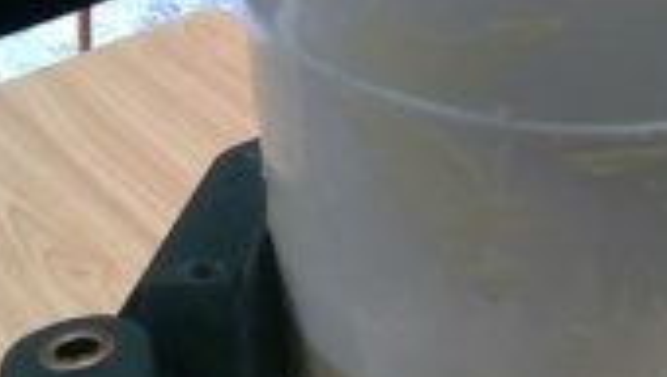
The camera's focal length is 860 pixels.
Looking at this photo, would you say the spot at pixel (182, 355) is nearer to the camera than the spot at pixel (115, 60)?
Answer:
Yes.
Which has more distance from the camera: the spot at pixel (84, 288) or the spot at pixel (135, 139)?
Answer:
spot at pixel (135, 139)
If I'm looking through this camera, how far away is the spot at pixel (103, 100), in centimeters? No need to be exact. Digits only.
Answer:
51
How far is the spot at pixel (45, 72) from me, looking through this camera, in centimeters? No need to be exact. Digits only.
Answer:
53
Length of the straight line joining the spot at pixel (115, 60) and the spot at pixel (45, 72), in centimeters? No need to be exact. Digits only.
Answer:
4
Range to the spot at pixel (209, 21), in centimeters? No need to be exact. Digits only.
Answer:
59
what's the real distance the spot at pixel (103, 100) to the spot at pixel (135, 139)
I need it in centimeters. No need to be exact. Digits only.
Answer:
5
